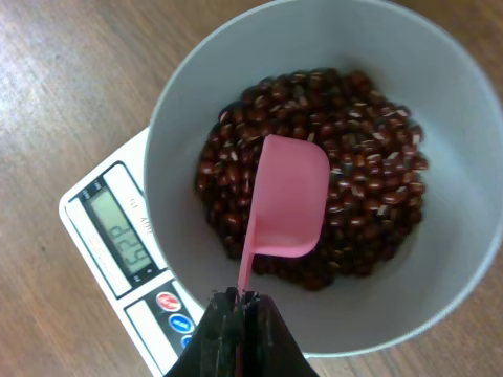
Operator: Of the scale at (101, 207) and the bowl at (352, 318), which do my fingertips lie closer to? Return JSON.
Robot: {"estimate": "bowl"}
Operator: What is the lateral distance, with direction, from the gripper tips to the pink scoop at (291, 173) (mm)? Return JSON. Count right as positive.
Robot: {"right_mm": 14}
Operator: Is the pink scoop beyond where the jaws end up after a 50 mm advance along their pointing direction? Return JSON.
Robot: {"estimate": false}
